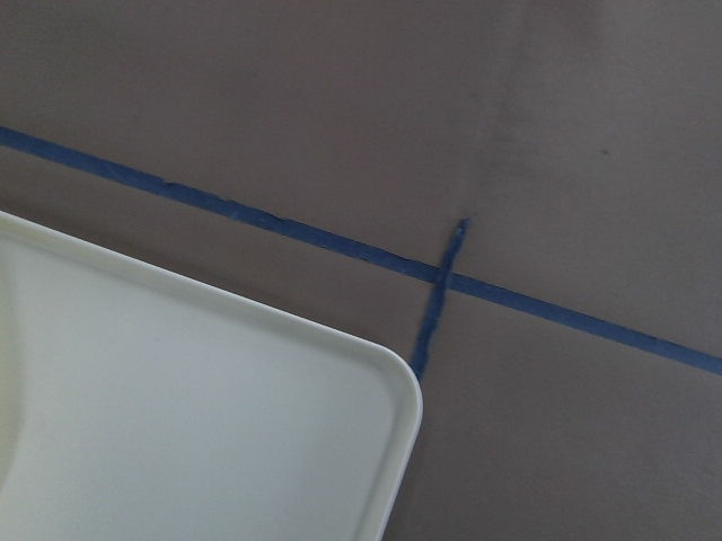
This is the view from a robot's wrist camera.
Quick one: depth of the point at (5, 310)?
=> 26.6 cm
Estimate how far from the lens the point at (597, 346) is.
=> 31.4 cm
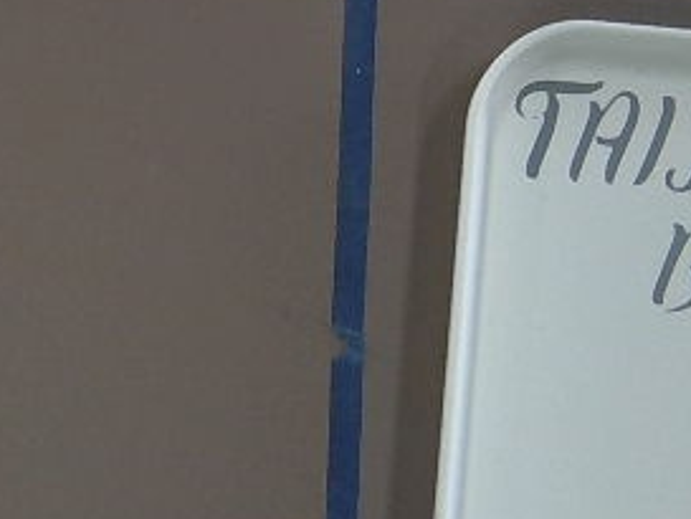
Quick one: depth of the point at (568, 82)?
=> 37.2 cm
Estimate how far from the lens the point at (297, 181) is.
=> 36.3 cm
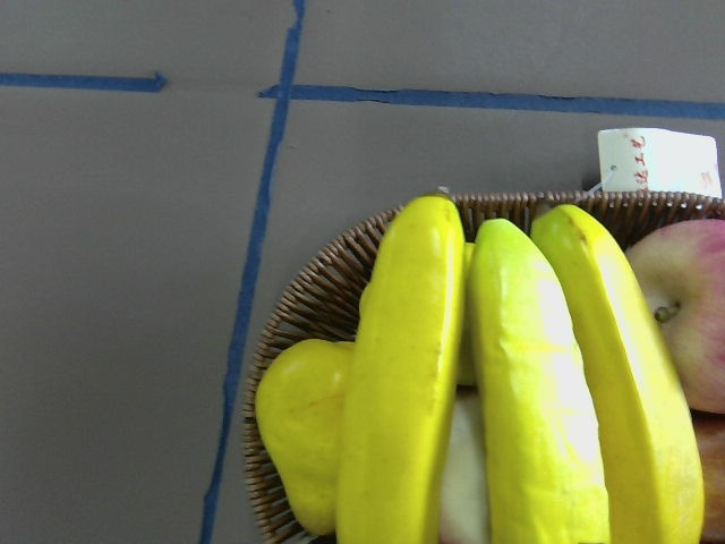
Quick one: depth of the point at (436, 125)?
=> 32.3 cm
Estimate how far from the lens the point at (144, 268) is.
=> 34.3 cm
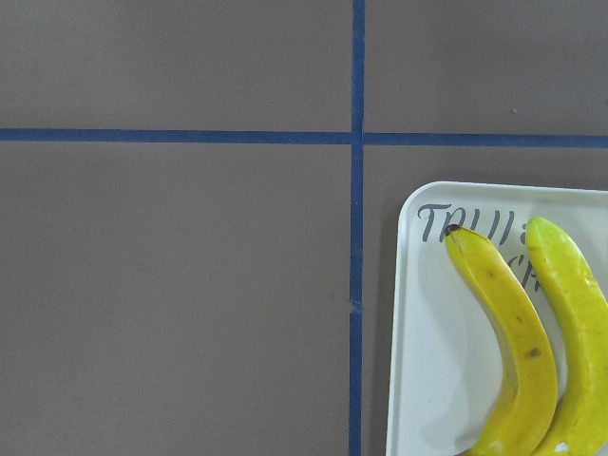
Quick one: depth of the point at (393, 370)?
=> 35.2 cm
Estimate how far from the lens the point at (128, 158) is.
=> 35.5 cm
